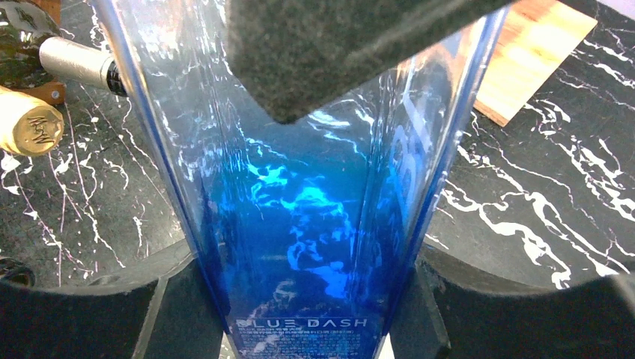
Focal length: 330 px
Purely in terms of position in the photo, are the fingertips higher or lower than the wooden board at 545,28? lower
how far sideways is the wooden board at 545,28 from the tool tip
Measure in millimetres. right 290 mm
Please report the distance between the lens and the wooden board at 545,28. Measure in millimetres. 393 mm
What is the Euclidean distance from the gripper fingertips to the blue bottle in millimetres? 73 mm
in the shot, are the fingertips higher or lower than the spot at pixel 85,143 lower
